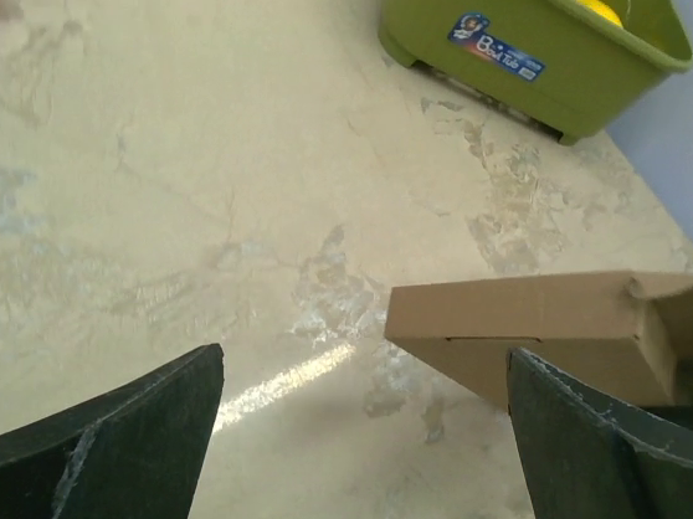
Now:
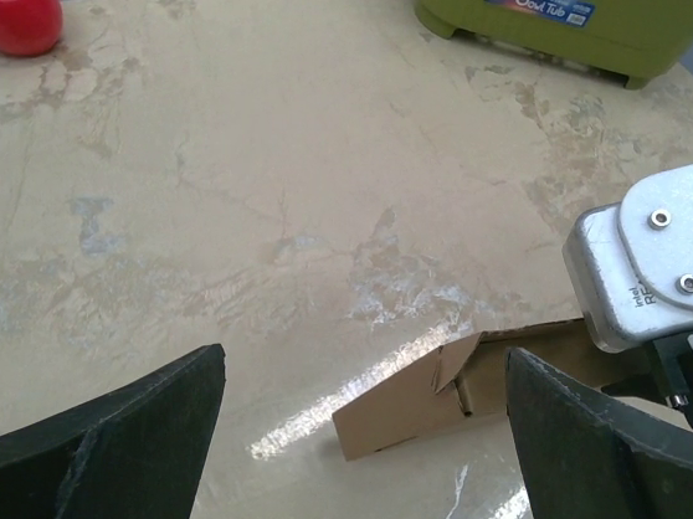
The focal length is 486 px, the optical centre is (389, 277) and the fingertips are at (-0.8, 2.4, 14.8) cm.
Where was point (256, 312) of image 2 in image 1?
[193, 318]
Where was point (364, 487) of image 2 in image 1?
[295, 511]
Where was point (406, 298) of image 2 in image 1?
[349, 318]
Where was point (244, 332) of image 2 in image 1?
[177, 338]
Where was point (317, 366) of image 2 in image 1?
[254, 381]
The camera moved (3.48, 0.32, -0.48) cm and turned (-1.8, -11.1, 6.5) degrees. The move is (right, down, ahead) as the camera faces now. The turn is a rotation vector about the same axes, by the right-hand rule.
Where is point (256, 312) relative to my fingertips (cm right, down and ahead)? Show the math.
In image 1: (193, 318)
Lens distortion: small
Corrected for the turn = (193, 318) rotated by (1.8, 11.1, -6.5) degrees = (301, 316)
Shift in x = 301 - 256 = 45 px
Pixels from centre = 301 - 389 = -88 px
Depth = (focal length * move right - pixels from centre * move ahead) / shift = (486 * 3.48 - (-88) * (-0.48)) / 45 = (1691.28 - 42.24) / 45 = 1649.04 / 45 = 36.6 cm
Right of the camera = (x - centre x) * depth / focal length = (256 - 389) * 36.6 / 486 = -10.0 cm
Down from the camera = (y - centre y) * depth / focal length = (312 - 277) * 36.6 / 486 = 2.6 cm
From the fingertips = (right, down, depth) - fingertips = (-10.0, 2.6, 36.6) - (-0.8, 2.4, 14.8) = (-9.2, 0.2, 21.8) cm
If I closed now, would that point be between the fingertips? no
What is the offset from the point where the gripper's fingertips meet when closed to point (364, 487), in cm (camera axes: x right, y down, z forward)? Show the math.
In image 1: (295, 511)
Lens distortion: small
Corrected for the turn = (295, 511) rotated by (1.8, 11.1, -6.5) degrees = (416, 493)
Shift in x = 416 - 364 = 52 px
Pixels from centre = 416 - 389 = 27 px
Depth = (focal length * move right - pixels from centre * move ahead) / shift = (486 * 3.48 - 27 * (-0.48)) / 52 = (1691.28 - (-12.96)) / 52 = 1704.24 / 52 = 32.8 cm
Right of the camera ≈ -1.7 cm
Down from the camera ≈ 14.3 cm
From the fingertips = (right, down, depth) - fingertips = (-1.7, 14.3, 32.8) - (-0.8, 2.4, 14.8) = (-0.9, 11.9, 18.0) cm
If I closed now, would that point be between the fingertips? no
